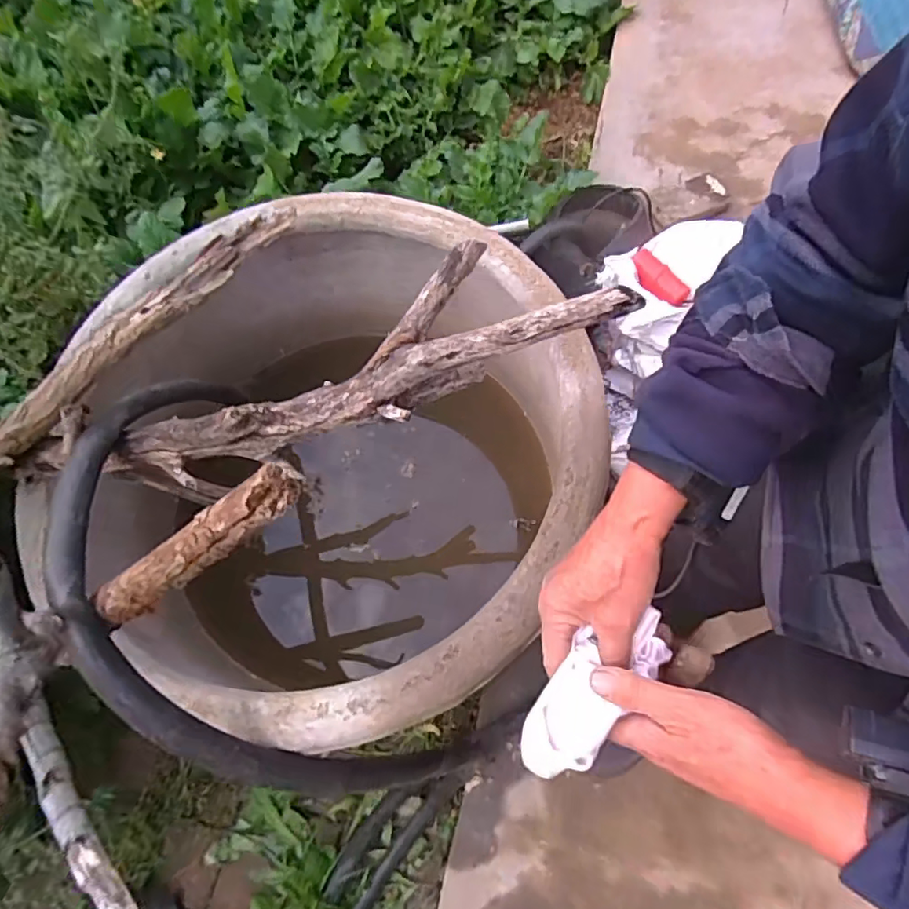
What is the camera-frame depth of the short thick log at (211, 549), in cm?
50.9
